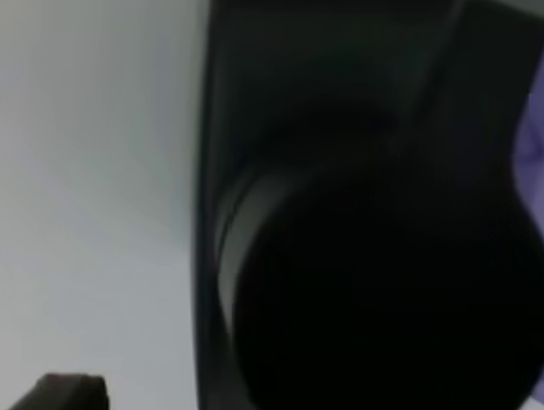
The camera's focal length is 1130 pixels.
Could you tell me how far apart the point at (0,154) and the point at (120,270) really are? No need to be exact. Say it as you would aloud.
Three centimetres.

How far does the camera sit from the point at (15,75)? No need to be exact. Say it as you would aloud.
Twenty-two centimetres.

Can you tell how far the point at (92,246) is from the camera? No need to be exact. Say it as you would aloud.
Twenty-two centimetres.

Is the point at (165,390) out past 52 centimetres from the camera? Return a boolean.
False

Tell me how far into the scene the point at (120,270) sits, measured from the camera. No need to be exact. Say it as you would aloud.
Twenty-three centimetres.

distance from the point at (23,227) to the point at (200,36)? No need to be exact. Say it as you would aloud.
Five centimetres.

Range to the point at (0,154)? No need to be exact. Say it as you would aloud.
Twenty-two centimetres.

